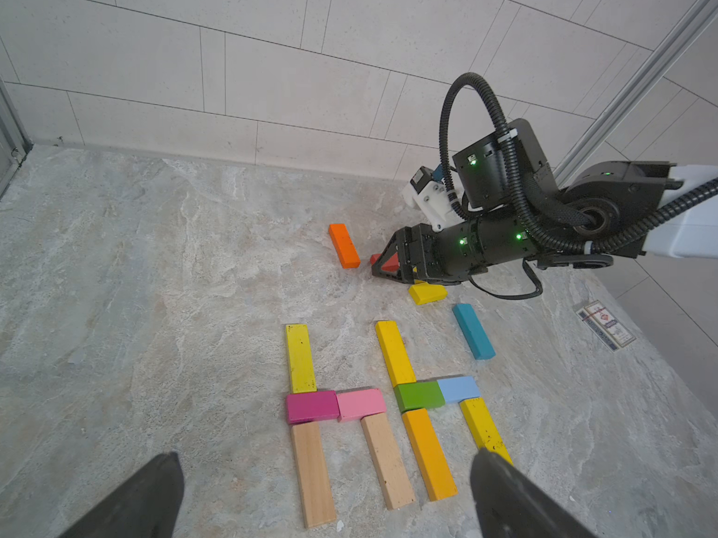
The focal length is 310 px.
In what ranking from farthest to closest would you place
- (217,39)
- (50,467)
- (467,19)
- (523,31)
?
1. (523,31)
2. (467,19)
3. (217,39)
4. (50,467)

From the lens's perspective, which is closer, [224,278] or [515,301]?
[224,278]

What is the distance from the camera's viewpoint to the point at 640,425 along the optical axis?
506mm

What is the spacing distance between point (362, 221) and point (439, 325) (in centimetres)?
23.0

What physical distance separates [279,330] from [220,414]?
0.116 meters

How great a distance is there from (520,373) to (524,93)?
1.751ft

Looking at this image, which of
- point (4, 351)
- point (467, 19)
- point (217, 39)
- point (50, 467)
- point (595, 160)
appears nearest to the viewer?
point (50, 467)

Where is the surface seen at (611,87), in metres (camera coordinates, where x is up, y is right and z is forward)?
(0.358, 0.531, 0.744)

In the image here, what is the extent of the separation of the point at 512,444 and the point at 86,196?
675 millimetres

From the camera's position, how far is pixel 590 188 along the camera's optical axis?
0.296m

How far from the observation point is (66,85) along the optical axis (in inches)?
17.85

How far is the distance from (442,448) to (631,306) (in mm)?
623

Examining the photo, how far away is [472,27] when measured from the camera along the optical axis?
1.878ft

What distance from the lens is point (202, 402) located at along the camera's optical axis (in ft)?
1.036

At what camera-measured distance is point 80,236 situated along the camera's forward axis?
386 mm

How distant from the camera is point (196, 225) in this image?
1.513ft

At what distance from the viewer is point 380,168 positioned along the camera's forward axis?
720 millimetres

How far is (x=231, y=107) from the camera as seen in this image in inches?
21.42

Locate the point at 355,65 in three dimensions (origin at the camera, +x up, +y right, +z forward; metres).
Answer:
(0.327, -0.010, 0.558)

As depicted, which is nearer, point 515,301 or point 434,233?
point 434,233

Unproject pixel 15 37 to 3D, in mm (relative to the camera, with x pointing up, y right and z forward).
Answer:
(302, -476, 403)

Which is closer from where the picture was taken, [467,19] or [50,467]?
[50,467]

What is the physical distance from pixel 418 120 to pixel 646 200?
1.529 ft
